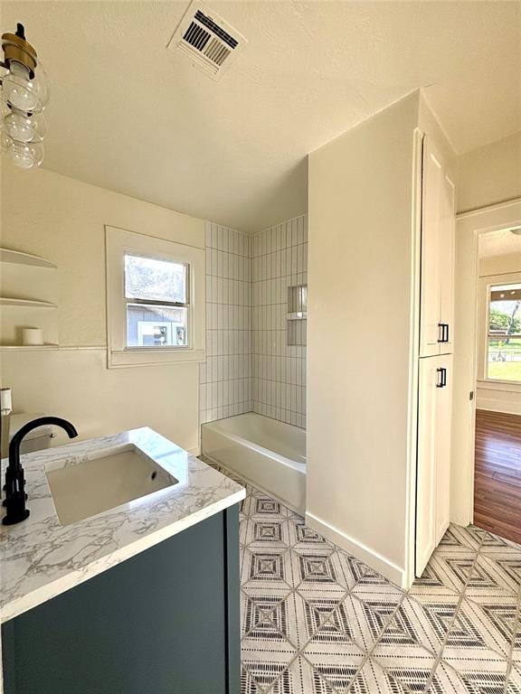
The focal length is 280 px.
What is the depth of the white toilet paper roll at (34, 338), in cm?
195.4
